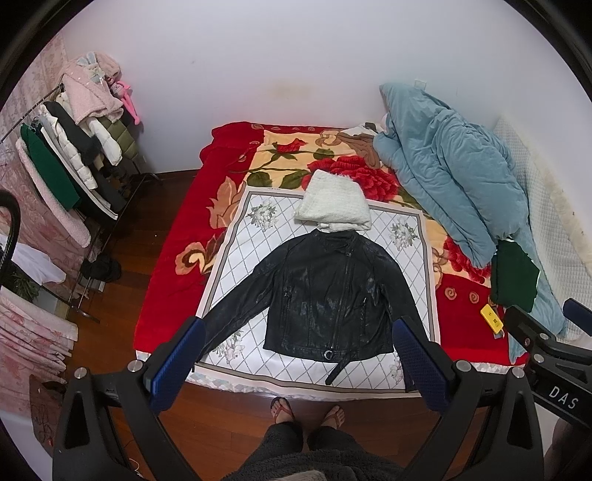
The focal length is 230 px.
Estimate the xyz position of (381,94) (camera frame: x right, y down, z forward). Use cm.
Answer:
(53.6, -99.1, 110.6)

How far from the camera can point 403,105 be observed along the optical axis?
93.9 cm

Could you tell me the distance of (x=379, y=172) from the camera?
1.122 meters

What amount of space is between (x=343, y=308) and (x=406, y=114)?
103.2 cm

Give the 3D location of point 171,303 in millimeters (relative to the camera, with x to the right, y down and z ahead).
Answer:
(-476, 202, 750)

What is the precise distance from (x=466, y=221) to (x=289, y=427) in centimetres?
117.9

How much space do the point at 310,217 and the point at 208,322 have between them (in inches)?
21.88

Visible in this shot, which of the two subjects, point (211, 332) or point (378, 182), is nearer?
point (211, 332)

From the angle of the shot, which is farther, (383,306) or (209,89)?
(209,89)

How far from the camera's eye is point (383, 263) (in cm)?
81.5

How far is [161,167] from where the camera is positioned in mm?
1773

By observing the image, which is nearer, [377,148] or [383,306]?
[383,306]

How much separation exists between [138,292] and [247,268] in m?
1.040

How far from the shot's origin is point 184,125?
1403 millimetres

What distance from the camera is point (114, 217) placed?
1214 mm

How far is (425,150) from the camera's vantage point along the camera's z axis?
0.949 meters

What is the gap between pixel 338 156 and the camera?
1203 millimetres

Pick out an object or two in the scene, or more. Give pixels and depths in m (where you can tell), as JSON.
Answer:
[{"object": "clothes rack", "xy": [66, 147]}, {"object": "red floral blanket", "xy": [177, 259], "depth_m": 0.852}, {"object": "black leather jacket", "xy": [326, 292], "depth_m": 0.784}, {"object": "blue duvet", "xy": [451, 177], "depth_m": 0.866}, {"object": "white diamond-patterned cloth", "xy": [258, 236], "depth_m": 0.920}, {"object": "folded white knit garment", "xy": [333, 204], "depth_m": 0.902}]
